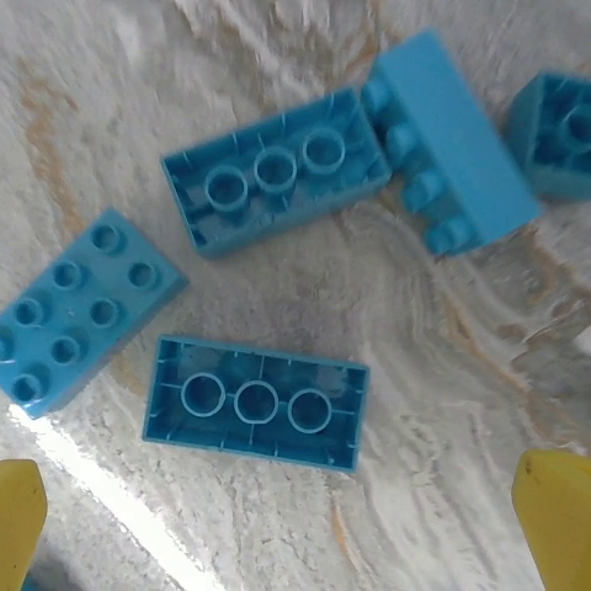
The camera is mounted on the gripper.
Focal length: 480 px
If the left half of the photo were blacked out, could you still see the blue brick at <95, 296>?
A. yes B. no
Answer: B
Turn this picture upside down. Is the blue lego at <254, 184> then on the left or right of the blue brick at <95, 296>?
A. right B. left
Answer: B
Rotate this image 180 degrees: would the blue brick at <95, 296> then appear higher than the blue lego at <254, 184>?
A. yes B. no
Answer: A
